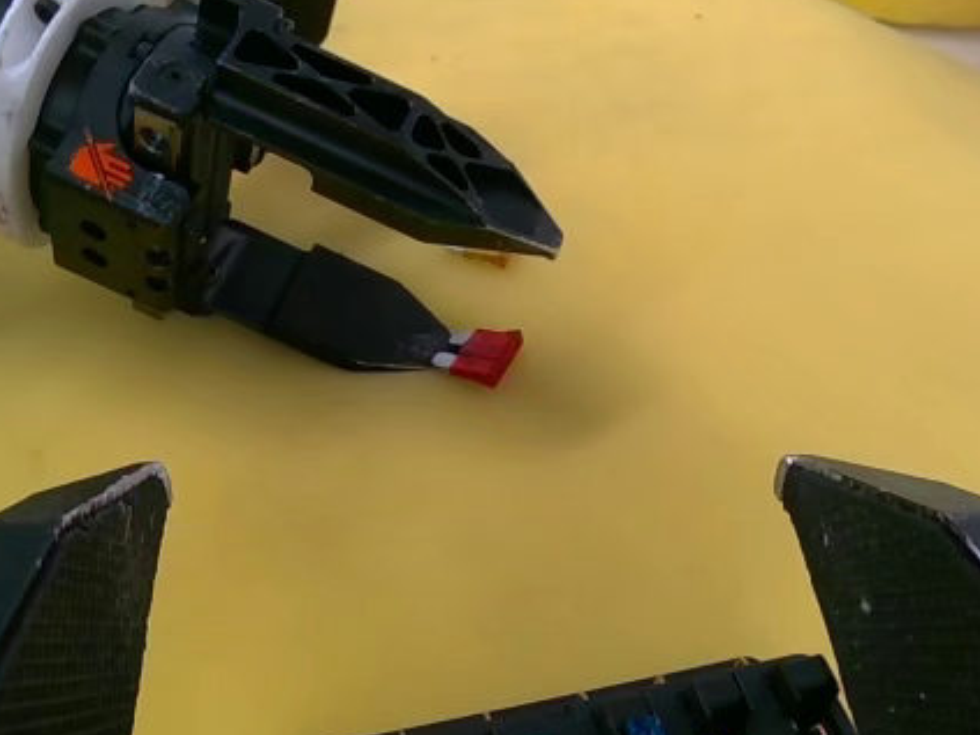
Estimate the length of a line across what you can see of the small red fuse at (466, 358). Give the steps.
True size ≈ 2.1 cm
Endpoints: (434, 358), (513, 358)
Apparent size = 513 - 434 = 79 px
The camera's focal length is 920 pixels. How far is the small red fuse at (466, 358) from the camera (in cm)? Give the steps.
Distance from the camera = focal length · true size / apparent size = 920 · 2.1 / 79 = 24.5 cm
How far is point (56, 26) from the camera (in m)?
0.187
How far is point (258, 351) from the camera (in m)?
0.251
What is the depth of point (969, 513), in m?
0.076
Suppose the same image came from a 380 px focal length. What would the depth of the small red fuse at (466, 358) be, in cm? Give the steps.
Distance from the camera = focal length · true size / apparent size = 380 · 2.1 / 79 = 10.1 cm
